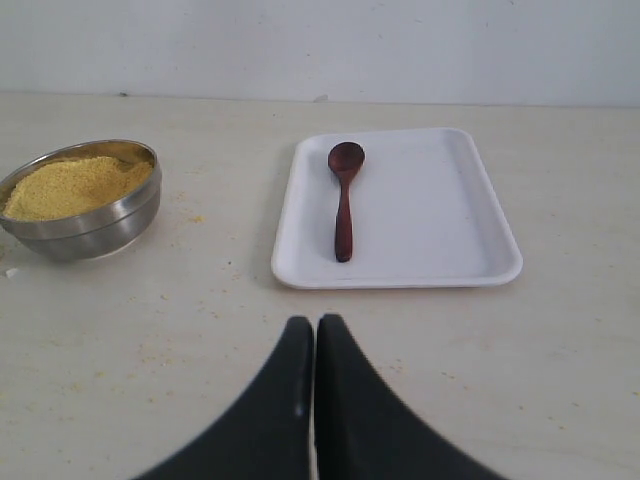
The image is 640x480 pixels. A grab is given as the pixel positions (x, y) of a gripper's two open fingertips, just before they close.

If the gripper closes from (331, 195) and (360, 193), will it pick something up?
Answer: Yes

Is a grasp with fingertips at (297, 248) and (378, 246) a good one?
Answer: No

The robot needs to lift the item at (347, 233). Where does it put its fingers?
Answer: [[329, 202], [360, 200]]

